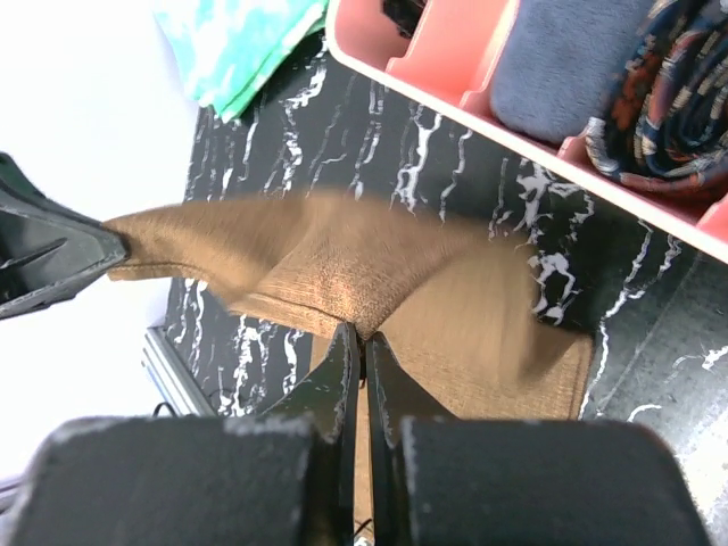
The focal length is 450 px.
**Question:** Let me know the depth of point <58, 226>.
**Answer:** Looks like 0.245 m.

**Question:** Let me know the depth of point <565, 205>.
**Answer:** Looks like 0.264 m.

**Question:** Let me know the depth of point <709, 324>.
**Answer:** Looks like 0.217 m.

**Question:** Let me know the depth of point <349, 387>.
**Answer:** Looks like 0.092 m.

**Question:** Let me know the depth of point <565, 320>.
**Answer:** Looks like 0.268 m.

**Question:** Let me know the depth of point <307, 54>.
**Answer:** Looks like 0.431 m.

